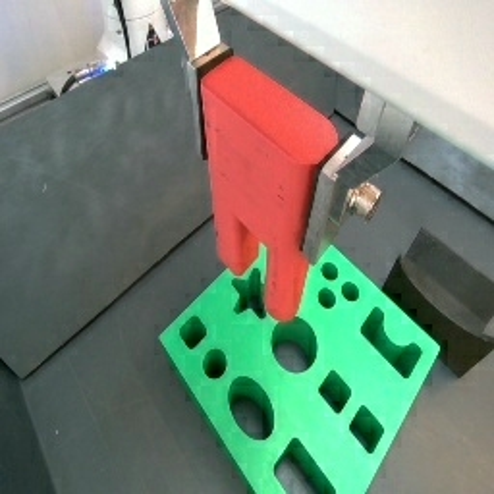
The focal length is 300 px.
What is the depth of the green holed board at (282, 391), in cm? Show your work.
Real size ≈ 22.7 cm
Edge pixels: (225, 449), (381, 293)
Apparent size = √((381 - 225)² + (449 - 293)²) = 221 px
Depth = focal length · real size / apparent size = 300 · 22.7 / 221 = 30.8 cm
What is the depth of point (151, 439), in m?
0.340
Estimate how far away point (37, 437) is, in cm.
34.2
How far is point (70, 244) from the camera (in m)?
0.386
